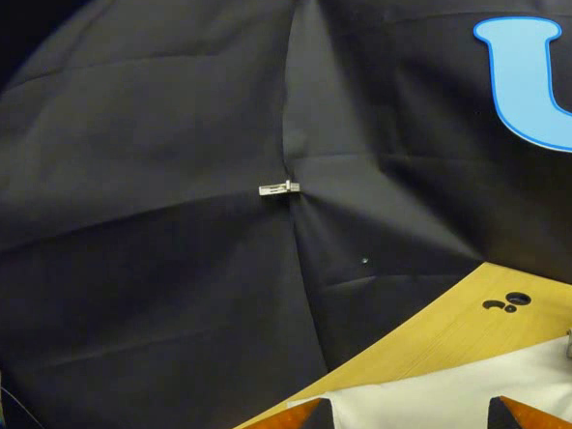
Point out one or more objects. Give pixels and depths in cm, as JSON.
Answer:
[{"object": "clip", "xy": [277, 188], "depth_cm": 75.2}, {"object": "cream long-sleeved garment", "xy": [449, 409], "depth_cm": 26.0}]

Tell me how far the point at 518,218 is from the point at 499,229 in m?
0.07

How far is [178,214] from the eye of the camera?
66.7cm

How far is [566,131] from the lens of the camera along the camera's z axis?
351 millimetres

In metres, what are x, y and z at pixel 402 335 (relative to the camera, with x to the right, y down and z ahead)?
(0.187, 0.232, 0.455)

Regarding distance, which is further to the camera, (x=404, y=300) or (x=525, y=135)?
(x=404, y=300)

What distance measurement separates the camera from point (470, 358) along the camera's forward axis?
0.35 m

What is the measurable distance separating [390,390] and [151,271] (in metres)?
0.55

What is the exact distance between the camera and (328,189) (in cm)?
76.5

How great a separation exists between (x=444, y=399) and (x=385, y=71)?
2.443ft

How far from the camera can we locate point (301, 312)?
2.533 ft

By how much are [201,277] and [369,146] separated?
530 mm

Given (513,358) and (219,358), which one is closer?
(513,358)

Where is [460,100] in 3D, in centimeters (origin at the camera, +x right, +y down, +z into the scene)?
(31.9, -27.9, 52.0)

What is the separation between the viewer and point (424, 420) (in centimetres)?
25.5

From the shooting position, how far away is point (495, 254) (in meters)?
0.61

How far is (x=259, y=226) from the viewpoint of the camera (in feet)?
2.44

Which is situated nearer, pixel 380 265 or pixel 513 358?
pixel 513 358
